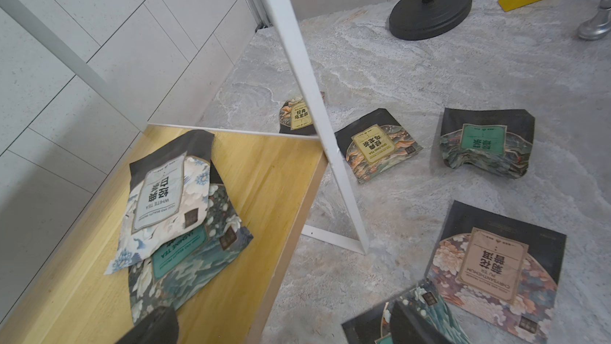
Question: Which direction, left or right from the camera's perspective, does the tan-label sachet located at (x=493, y=269) travel if someone pushes it directly away from the teal-label sachet located at (x=184, y=251)?
A) right
B) left
Answer: A

Question: Which way do you tap the white-label sachet located at (x=161, y=193), right or left in this view, to close the gap between it and the yellow-label sachet located at (x=375, y=146)?
A) left
B) right
Answer: B

Question: Reading the image from its top edge downward, does the teal-label sachet located at (x=184, y=251) come before the white-label sachet located at (x=161, y=193)?
A) no
B) yes
Answer: A

Question: An arrow drawn on the photo from the white-label sachet located at (x=161, y=193) to the tan-label sachet located at (x=493, y=269) points which way horizontally, right or left?
A) right
B) left
Answer: A

Question: If this picture were rotated 180 degrees, would the teal-label sachet located at (x=184, y=251) end up to the right or left of the yellow-label sachet located at (x=375, y=146)?
A) right
B) left
Answer: A

Question: Suppose the image is a map with north at the top. Is the tan-label sachet located at (x=493, y=269) north of the white-label sachet located at (x=161, y=193)?
A) no
B) yes
Answer: A

